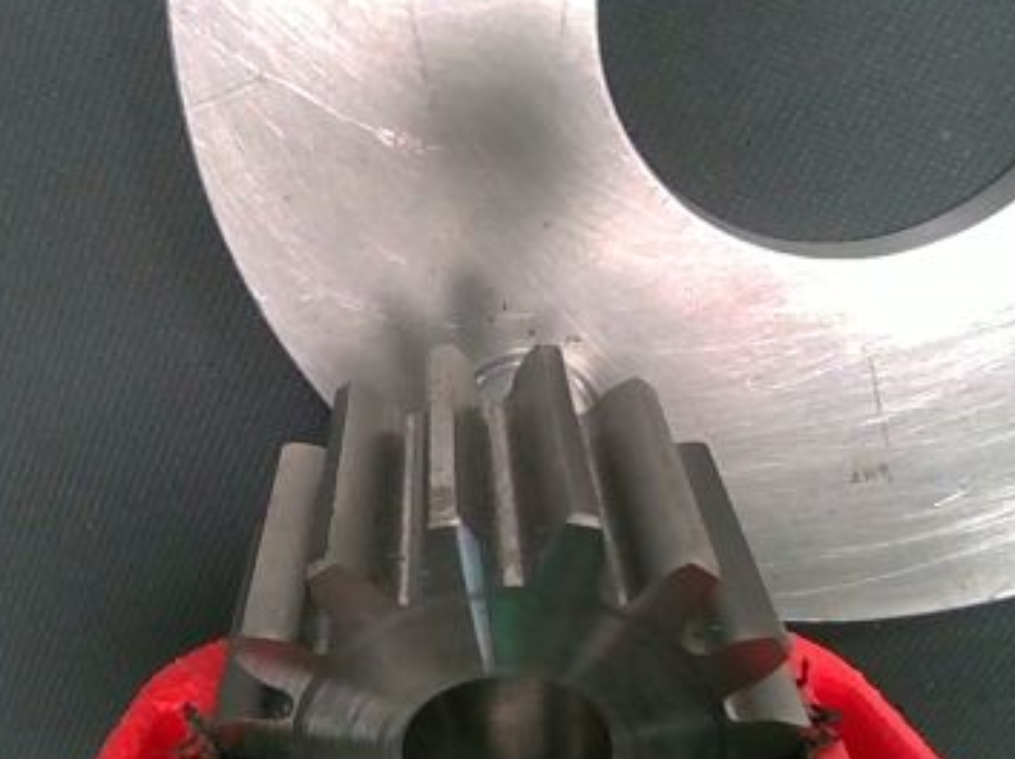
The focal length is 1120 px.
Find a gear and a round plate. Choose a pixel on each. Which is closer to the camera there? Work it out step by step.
Gear: at (507, 682), depth ~ 8.1 cm
Round plate: at (979, 406), depth ~ 11.5 cm
Comparison: 8.1 < 11.5
Closer to the camera: gear
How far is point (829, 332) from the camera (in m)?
0.115
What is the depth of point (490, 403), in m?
0.094
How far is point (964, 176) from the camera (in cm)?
11.3
